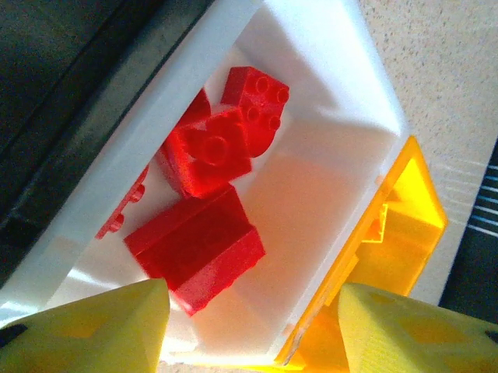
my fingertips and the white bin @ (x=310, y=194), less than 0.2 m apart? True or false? True.
